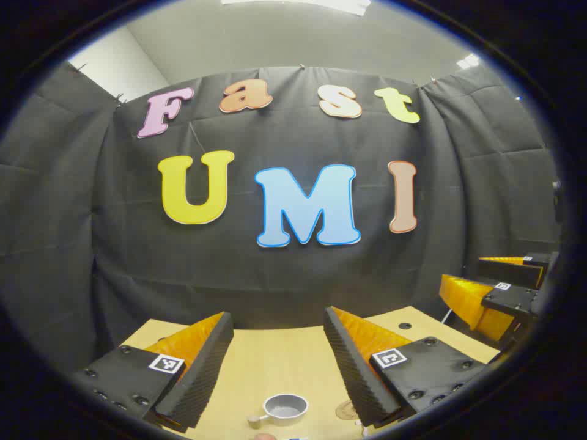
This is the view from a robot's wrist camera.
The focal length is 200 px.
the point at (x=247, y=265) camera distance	74 cm
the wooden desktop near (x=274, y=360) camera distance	50 cm
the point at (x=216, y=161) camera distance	74 cm
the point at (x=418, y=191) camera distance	84 cm
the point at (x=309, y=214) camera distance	77 cm
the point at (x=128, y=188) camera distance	68 cm
